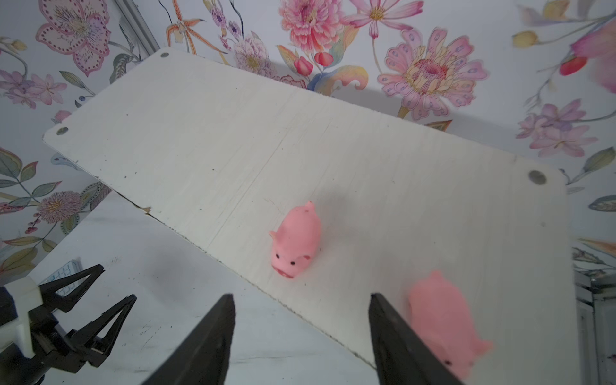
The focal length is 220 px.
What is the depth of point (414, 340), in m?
0.069
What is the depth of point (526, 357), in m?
0.124
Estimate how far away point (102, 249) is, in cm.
55.1
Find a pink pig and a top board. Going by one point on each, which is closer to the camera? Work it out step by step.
Pink pig: at (296, 238), depth ≈ 14.2 cm
Top board: at (219, 146), depth ≈ 22.4 cm
Comparison: 14.2 < 22.4
Closer: pink pig
